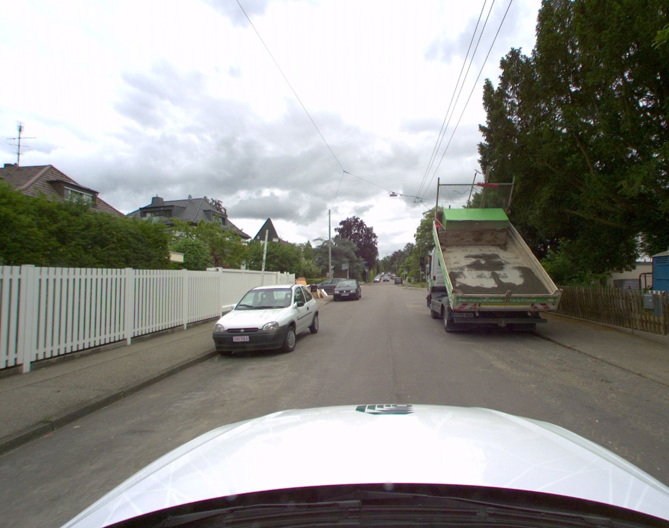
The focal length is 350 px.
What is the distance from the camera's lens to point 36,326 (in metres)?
6.32

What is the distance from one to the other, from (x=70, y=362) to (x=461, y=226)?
9.49 metres

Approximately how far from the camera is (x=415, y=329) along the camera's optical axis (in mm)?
9470

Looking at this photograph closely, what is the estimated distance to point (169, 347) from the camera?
8019 millimetres

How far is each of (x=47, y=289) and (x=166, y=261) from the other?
4.02 m

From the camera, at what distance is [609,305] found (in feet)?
26.5

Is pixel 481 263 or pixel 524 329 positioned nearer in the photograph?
pixel 524 329

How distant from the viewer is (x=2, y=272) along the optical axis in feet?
19.3

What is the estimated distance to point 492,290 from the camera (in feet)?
26.6

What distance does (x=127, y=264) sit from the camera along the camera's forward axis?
918 centimetres

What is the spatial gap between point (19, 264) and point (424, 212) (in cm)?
7275

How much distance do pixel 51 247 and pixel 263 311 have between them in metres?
3.95

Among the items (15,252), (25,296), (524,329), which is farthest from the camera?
(524,329)

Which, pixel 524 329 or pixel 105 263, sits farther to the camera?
pixel 105 263

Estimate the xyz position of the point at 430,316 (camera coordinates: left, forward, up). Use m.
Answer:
(-3.66, 12.47, -1.94)

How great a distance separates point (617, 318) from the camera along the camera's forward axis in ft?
25.5

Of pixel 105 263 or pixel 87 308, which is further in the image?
pixel 105 263

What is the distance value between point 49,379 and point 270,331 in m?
3.28

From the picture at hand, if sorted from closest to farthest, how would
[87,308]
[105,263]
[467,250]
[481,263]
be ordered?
[87,308] < [105,263] < [481,263] < [467,250]

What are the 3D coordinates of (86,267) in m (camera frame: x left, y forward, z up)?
(5.04, 7.96, -0.09)

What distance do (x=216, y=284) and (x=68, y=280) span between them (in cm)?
562

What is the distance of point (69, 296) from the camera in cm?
699

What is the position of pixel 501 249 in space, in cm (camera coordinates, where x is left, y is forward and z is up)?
(-506, 980, 42)
